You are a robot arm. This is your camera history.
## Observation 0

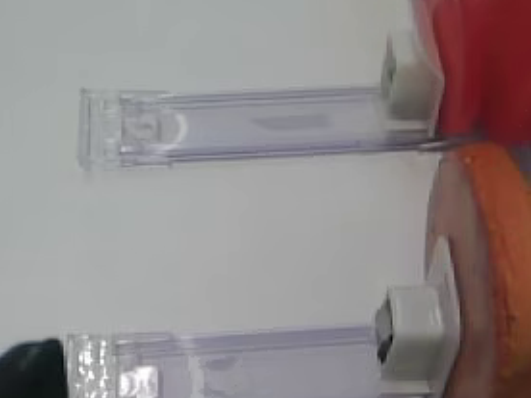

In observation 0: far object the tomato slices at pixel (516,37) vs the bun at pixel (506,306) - the tomato slices
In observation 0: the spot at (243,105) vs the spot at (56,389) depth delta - 29.0 cm
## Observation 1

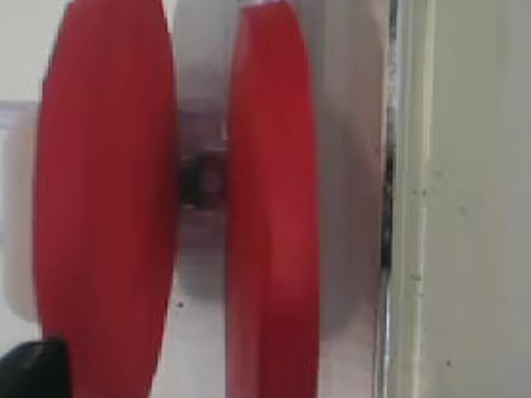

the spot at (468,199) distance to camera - 21.5 cm
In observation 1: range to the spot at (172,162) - 19.8 cm
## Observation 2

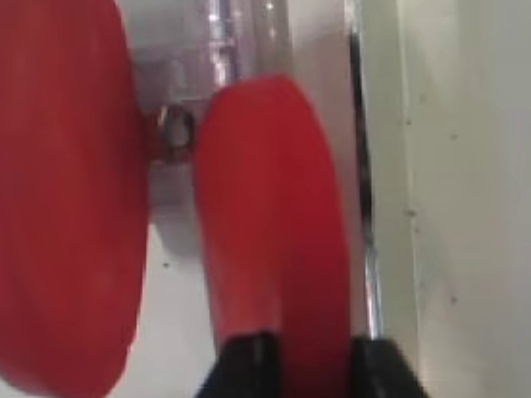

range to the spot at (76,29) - 15.3 cm
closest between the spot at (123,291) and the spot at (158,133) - the spot at (123,291)
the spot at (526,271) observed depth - 20.4 cm
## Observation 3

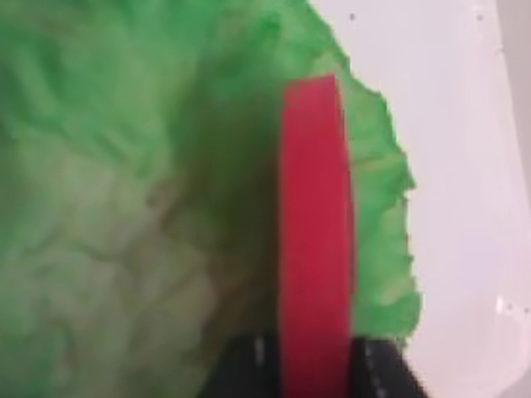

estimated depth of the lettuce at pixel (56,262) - 15.5 cm
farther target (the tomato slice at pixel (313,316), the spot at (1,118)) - the spot at (1,118)
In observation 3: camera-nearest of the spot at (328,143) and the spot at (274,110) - the spot at (328,143)
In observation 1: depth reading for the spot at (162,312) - 18.9 cm
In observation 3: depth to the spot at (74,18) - 15.0 cm
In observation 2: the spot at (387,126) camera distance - 19.8 cm
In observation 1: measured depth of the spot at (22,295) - 22.3 cm
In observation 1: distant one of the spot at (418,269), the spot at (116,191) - the spot at (418,269)
